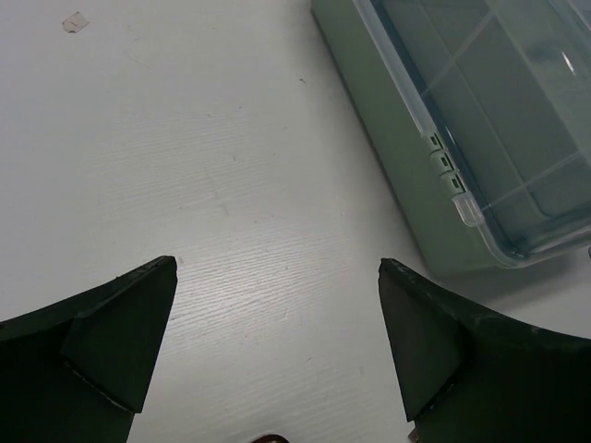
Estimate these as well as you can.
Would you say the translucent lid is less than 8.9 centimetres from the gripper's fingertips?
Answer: nope
